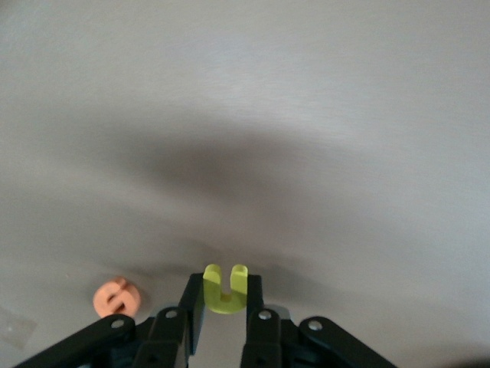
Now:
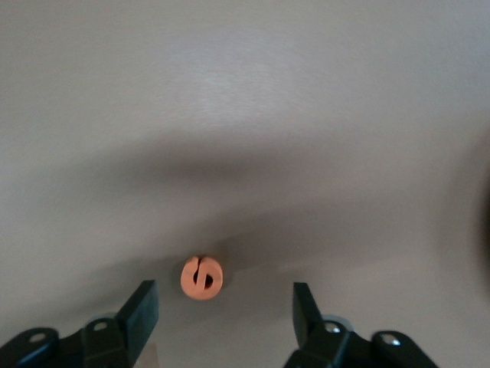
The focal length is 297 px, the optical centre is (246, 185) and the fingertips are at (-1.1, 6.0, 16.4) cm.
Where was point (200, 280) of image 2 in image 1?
[113, 304]
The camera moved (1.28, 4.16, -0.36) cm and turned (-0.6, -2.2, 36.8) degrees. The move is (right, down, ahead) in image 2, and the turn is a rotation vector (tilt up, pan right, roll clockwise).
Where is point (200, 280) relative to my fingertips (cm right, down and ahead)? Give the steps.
Match in image 1: (113, 304)
Lens distortion: small
Without the rotation = (113, 304) rotated by (0.6, 2.2, -36.8) degrees = (221, 351)
Shift in y = 351 - 280 = 71 px
Pixels from centre = 351 - 185 = 166 px
Depth = (focal length · move down - pixels from centre · move ahead) / shift = (297 · 4.16 - 166 · (-0.36)) / 71 = (1235.52 - (-59.76)) / 71 = 1295.28 / 71 = 18.2 cm
Right of the camera = (x - centre x) · depth / focal length = (200 - 246) · 18.2 / 297 = -2.8 cm
Down from the camera = (y - centre y) · depth / focal length = (280 - 185) · 18.2 / 297 = 5.8 cm
Offset = (right, down, depth) - fingertips = (-2.8, 5.8, 18.2) - (-1.1, 6.0, 16.4) = (-1.7, -0.2, 1.8) cm
Between the fingers? no
